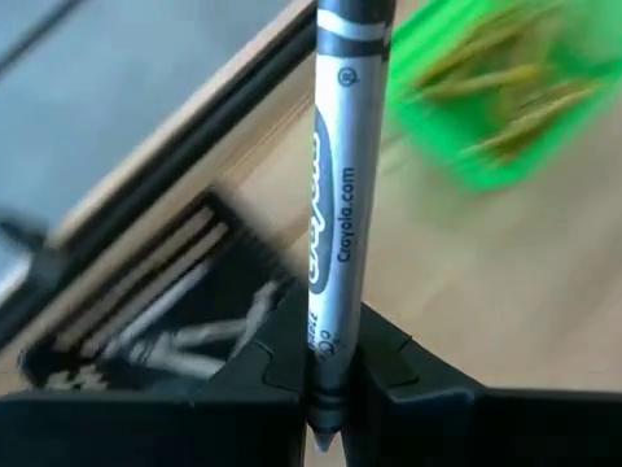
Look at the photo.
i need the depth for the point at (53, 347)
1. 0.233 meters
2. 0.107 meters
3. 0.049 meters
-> 1
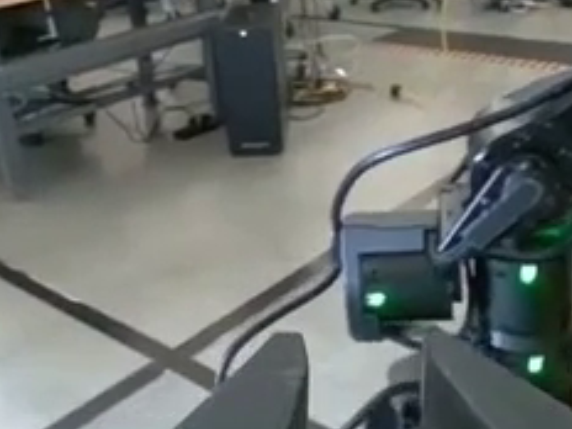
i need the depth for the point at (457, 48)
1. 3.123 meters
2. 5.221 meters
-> 2
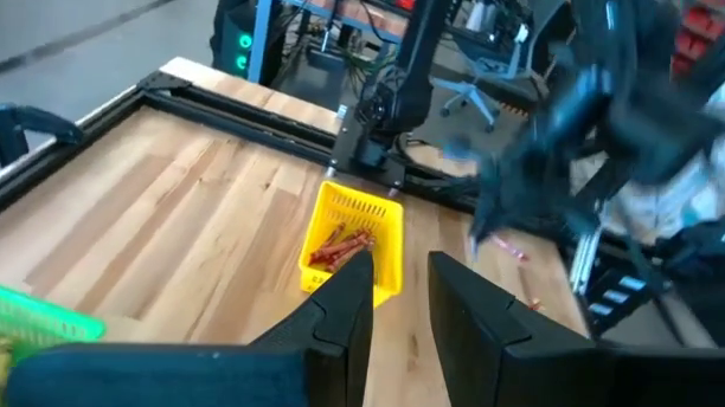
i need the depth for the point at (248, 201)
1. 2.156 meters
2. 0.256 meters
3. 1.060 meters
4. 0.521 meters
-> 4
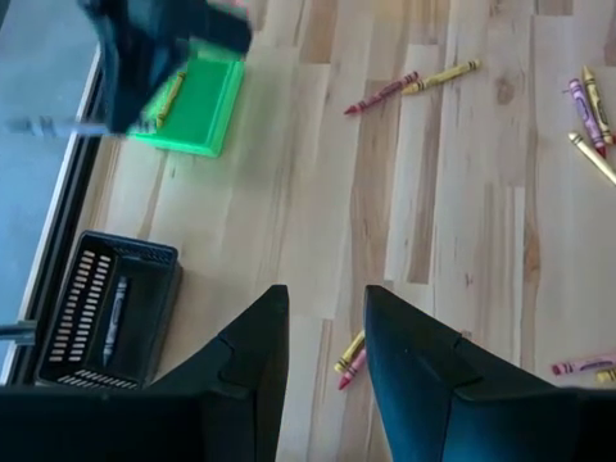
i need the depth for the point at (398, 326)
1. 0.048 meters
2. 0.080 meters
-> 2
